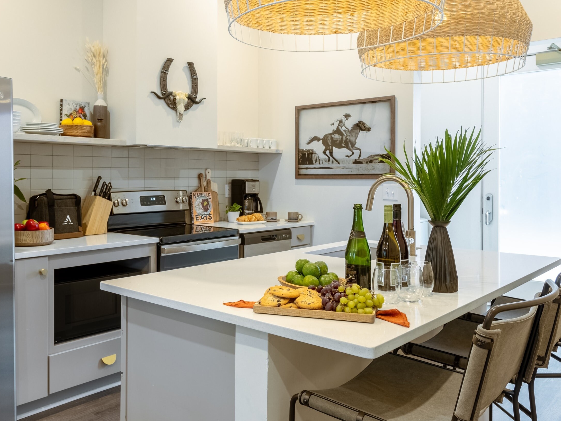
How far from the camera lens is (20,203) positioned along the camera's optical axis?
320cm

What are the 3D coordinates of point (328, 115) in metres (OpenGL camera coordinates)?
(0.40, 0.81, -4.57)

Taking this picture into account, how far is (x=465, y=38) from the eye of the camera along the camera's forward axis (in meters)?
2.35

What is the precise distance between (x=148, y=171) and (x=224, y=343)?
2.60m

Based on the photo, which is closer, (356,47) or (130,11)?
(356,47)

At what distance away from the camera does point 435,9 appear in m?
1.76

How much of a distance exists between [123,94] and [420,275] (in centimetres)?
248

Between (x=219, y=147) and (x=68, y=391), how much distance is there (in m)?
2.05

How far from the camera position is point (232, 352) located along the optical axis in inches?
65.7

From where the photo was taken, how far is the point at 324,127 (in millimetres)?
4605

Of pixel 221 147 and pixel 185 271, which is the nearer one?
pixel 185 271

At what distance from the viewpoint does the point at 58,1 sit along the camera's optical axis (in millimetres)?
3426

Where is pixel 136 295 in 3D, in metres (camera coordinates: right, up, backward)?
(-0.49, -0.29, -1.83)

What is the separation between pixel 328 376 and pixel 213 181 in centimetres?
301

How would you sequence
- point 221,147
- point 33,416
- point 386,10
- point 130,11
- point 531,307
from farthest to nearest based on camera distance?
point 221,147
point 130,11
point 33,416
point 386,10
point 531,307

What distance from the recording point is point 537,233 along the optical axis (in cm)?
498

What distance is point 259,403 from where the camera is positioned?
5.15ft

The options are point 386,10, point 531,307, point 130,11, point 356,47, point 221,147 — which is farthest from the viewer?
point 221,147

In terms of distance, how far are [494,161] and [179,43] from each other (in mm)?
3053

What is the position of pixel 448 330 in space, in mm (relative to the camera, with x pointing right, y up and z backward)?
(657, -467, -2274)

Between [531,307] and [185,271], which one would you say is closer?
[531,307]

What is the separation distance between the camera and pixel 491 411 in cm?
265

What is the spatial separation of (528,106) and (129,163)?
3.49 meters
